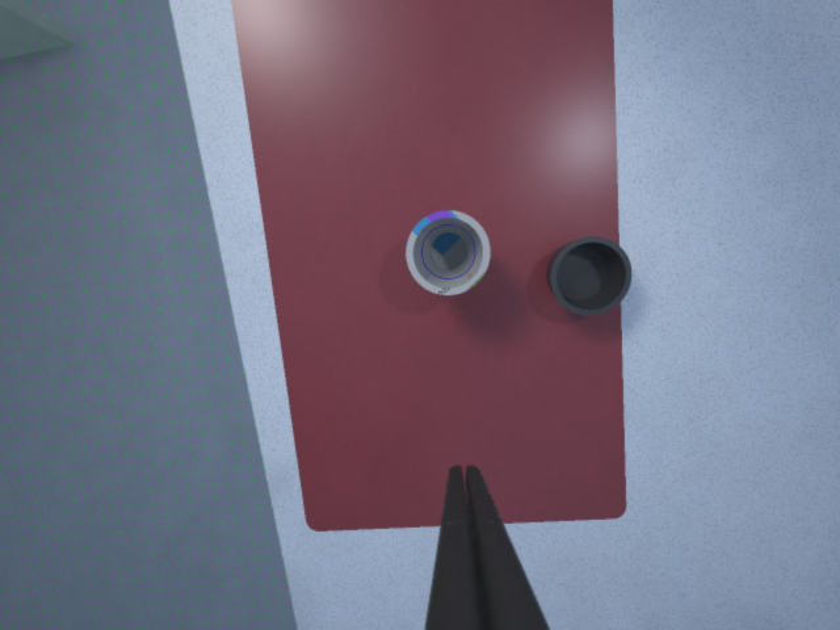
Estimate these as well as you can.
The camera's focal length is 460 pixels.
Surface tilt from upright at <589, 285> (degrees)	90 deg
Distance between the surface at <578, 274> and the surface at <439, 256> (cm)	10.7 cm
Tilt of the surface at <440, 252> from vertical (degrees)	89 deg
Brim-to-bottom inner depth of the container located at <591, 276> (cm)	3.0 cm
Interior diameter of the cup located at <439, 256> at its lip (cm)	4.5 cm
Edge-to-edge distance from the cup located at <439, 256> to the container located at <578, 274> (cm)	4.8 cm
